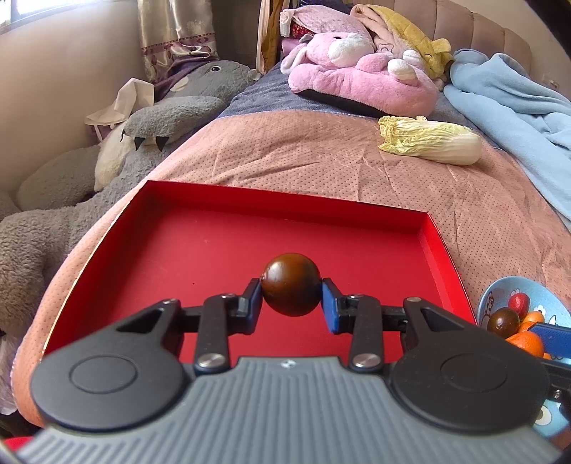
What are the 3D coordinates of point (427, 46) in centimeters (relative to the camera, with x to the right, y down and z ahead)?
(60.8, -76.3, 87.1)

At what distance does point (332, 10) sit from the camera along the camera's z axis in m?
0.986

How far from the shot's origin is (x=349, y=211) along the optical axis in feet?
0.939

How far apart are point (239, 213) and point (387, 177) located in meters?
0.226

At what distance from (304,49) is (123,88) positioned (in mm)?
736

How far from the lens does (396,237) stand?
28.8 cm

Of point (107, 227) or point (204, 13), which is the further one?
point (204, 13)

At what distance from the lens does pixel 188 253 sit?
24.2 centimetres

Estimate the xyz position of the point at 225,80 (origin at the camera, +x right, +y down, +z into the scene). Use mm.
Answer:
(-290, -623, 1055)

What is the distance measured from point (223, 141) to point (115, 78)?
110.7 centimetres

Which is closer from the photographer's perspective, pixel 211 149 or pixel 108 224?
pixel 108 224

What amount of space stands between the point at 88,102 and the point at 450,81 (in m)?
1.713

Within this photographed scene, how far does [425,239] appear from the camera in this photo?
0.920 ft

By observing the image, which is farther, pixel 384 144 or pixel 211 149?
pixel 384 144

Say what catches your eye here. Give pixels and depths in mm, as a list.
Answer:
- dark brown fruit (291, 285): 135 mm
- red tray (200, 250): 248 mm
- bed (321, 157): 401 mm

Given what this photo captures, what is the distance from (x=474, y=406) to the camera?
3.6 centimetres

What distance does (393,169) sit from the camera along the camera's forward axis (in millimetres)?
394

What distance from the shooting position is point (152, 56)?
1086mm
